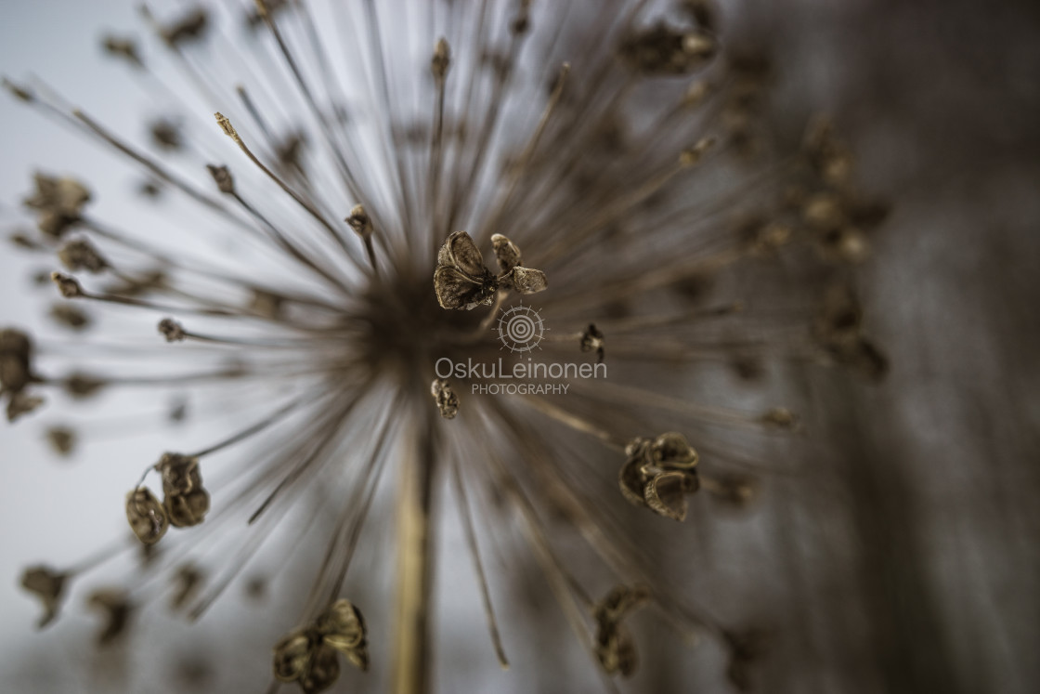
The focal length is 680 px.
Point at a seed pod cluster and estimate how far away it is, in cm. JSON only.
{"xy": [660, 475], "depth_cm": 5.0}
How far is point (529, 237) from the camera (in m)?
0.079
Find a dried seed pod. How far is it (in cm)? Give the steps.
Pixel: (667, 50)
Endpoints: (620, 51), (716, 49)
Apparent span = sqrt((716 - 620)**2 + (51 - 49)**2) = 96 px
Actual span ~ 1.0 cm
Distance = focal length * actual span / apparent span = 680 * 1.0 / 96 = 7.1 cm
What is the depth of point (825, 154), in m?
0.080
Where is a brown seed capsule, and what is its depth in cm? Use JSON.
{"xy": [615, 633], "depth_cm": 5.6}
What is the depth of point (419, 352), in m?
0.072
